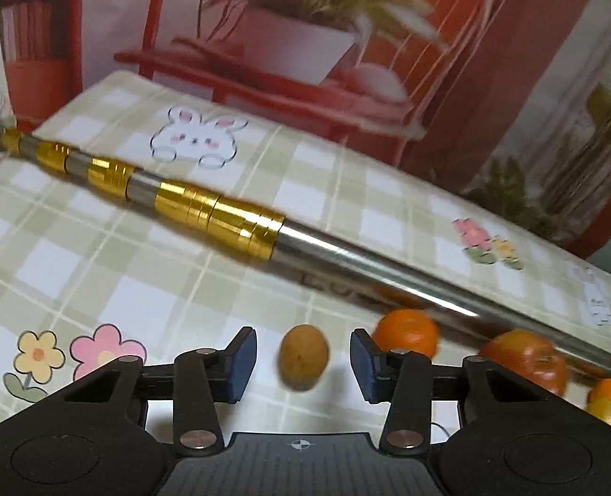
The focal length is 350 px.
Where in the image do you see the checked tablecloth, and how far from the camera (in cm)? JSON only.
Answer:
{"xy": [74, 258], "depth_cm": 17.1}

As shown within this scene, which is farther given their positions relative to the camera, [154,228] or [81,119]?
[81,119]

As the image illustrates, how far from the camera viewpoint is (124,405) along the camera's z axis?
0.219 ft

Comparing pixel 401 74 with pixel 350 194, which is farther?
pixel 401 74

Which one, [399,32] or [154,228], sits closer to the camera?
[154,228]

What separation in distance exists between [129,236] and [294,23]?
0.328 m

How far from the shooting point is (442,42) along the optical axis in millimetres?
356

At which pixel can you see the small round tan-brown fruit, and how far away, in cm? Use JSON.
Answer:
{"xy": [303, 363], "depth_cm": 15.9}

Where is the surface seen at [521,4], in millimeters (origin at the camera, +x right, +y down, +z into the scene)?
(263, -296, 286)

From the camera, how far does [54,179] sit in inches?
7.79

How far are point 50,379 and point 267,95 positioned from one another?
1.379ft

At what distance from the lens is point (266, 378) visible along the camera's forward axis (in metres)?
0.167

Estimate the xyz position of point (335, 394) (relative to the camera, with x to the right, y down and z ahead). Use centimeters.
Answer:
(1.6, 7.6, 17.2)

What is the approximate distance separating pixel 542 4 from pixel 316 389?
481mm

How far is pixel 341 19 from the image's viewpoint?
1.156 ft

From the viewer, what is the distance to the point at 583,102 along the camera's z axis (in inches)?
14.04

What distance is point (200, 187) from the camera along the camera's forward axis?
0.656 ft

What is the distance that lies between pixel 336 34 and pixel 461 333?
0.358 meters

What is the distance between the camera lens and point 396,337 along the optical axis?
17.4cm
